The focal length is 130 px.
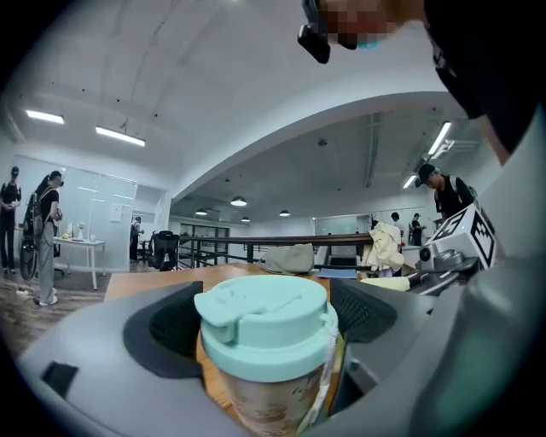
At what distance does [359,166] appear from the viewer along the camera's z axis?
138.68 inches

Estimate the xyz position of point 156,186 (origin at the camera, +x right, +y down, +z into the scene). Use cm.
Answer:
(-321.6, -88.6, 283.8)

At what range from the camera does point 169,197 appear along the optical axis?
3.188 meters

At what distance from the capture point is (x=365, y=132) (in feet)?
7.443

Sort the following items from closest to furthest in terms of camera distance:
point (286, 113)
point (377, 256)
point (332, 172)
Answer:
point (377, 256), point (286, 113), point (332, 172)

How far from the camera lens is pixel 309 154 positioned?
128.86 inches

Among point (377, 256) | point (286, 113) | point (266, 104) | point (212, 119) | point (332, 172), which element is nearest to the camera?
point (377, 256)

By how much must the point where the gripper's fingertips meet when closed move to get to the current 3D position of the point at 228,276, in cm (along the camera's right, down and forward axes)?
(-25.6, 28.6, 57.1)

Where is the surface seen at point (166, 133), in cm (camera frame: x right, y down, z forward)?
(-274.2, -222.0, 244.2)

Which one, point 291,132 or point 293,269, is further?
point 291,132

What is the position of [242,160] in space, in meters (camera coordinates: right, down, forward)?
(-0.430, -0.870, 1.804)

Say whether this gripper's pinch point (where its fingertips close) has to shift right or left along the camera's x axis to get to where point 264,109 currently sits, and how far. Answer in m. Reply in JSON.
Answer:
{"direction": "left", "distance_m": 0.098}

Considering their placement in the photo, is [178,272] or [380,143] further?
[380,143]

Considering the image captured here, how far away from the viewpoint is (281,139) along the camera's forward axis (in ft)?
4.603

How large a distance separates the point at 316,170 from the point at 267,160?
165.6cm

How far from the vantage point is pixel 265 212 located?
250.53 inches

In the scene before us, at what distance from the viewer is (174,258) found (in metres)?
2.111

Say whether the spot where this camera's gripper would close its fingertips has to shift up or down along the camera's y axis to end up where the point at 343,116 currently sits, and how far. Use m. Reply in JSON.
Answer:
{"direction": "up", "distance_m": 1.082}

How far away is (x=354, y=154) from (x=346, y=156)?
22.7cm

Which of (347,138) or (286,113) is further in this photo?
(347,138)

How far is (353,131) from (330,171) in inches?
69.65

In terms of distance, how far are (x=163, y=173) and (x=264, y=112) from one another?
339.3 cm

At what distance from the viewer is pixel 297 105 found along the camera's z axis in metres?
1.167

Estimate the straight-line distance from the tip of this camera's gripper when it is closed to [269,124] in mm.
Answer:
1740

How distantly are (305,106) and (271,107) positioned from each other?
53.3 cm

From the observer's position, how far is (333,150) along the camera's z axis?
305.2 cm

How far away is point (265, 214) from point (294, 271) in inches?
223.56
